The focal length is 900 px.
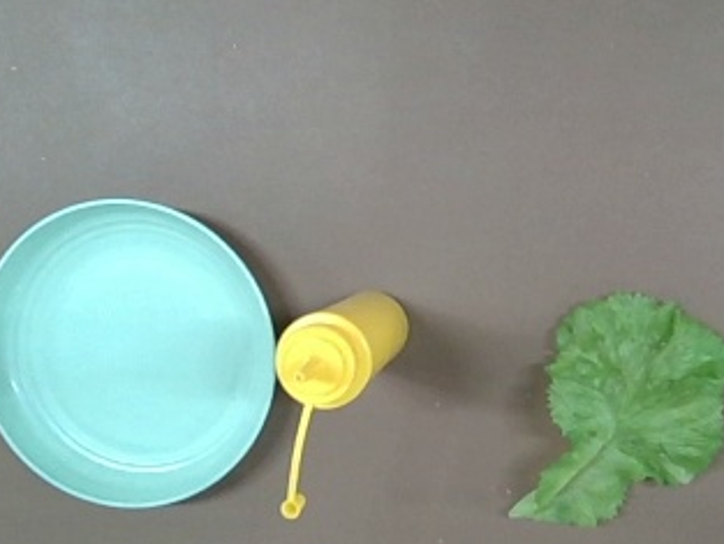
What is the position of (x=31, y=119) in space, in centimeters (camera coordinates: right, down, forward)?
(-21.3, -10.0, 62.0)

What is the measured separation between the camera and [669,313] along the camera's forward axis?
1.746 ft

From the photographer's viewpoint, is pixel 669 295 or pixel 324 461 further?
pixel 324 461

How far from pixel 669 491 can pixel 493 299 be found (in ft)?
0.546

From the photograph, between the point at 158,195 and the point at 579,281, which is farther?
the point at 158,195

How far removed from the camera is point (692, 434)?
524 mm

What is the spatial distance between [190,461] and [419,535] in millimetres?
156

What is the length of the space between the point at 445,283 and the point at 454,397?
0.240 ft

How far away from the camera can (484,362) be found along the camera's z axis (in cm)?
56.7

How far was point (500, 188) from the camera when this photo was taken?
556 millimetres

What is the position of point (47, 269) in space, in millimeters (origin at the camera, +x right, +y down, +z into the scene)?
(-200, -1, 612)

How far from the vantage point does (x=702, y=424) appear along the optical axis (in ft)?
1.716

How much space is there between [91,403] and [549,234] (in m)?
0.320

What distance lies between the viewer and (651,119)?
1.747 feet

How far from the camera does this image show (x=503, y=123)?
55.3 centimetres

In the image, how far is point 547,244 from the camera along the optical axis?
553mm

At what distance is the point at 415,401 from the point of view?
22.78 inches

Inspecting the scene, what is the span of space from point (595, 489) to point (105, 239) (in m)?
0.351

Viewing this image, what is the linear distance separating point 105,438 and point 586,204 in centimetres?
35.0

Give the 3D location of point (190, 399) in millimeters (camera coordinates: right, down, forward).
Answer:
(-109, 83, 603)
